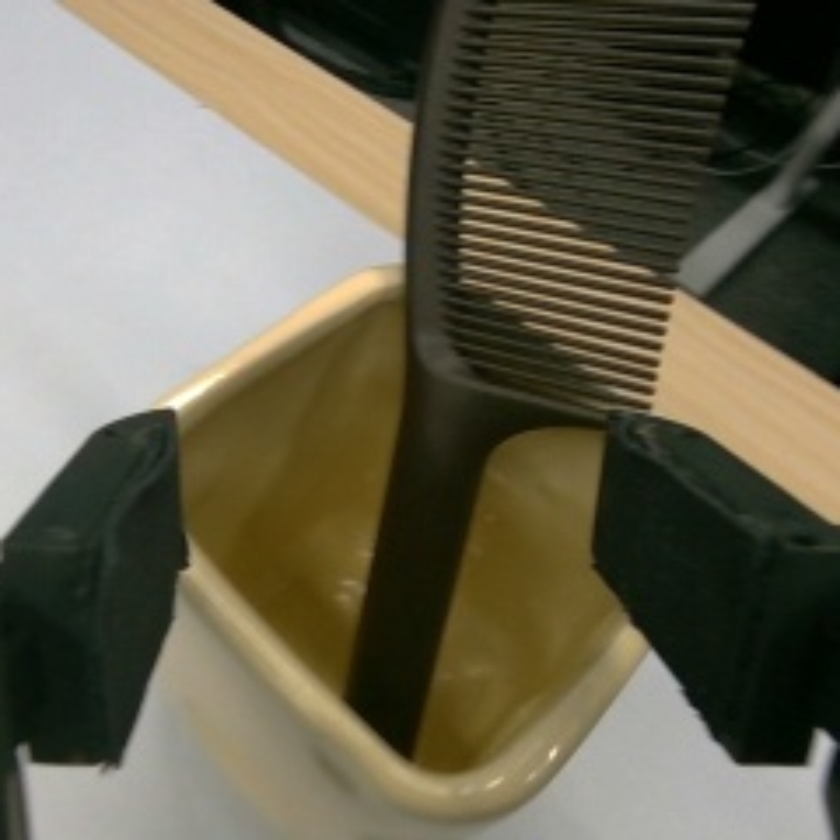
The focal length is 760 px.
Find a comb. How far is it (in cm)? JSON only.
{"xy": [572, 89], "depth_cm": 10.4}
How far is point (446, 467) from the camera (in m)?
0.13
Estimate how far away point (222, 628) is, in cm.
9.2
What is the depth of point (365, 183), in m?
0.35
